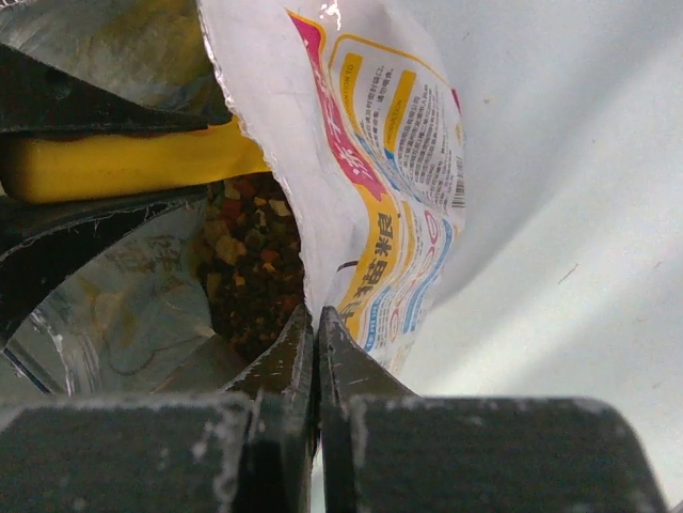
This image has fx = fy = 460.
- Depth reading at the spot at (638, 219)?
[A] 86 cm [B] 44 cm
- [B] 44 cm
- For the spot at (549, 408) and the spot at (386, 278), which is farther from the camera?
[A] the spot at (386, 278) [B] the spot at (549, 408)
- [A] the spot at (386, 278)
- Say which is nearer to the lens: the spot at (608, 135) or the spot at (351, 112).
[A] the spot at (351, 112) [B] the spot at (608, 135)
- [A] the spot at (351, 112)
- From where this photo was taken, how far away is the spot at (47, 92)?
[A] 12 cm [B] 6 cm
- [A] 12 cm
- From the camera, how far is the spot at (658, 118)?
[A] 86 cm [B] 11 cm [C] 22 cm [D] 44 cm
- [D] 44 cm
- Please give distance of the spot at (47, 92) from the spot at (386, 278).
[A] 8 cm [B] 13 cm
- [B] 13 cm
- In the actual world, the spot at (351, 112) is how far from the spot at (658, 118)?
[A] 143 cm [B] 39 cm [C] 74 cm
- [B] 39 cm
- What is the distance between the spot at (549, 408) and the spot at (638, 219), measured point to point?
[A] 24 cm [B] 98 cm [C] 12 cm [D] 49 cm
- [D] 49 cm
